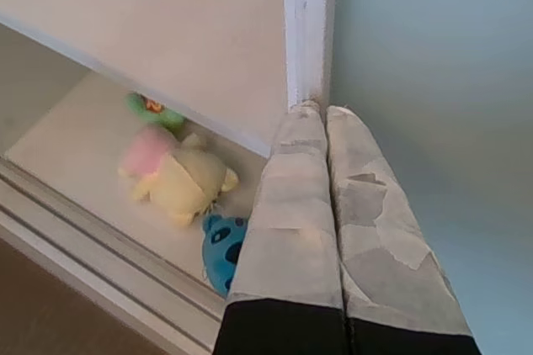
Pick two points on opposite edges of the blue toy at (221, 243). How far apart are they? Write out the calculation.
Real size ~ 10.2 cm
Edge pixels: (216, 290), (225, 217)
Apparent size = sqrt((225 - 216)**2 + (290 - 217)**2) = 74 px
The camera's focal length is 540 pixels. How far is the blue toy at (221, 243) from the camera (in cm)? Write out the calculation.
Distance from the camera = focal length * real size / apparent size = 540 * 10.2 / 74 = 74.4 cm
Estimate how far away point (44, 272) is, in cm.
92.6
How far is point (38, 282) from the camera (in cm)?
91.5
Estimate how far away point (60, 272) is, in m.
0.878
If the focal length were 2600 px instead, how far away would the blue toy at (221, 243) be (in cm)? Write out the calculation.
Distance from the camera = focal length * real size / apparent size = 2600 * 10.2 / 74 = 358.4 cm
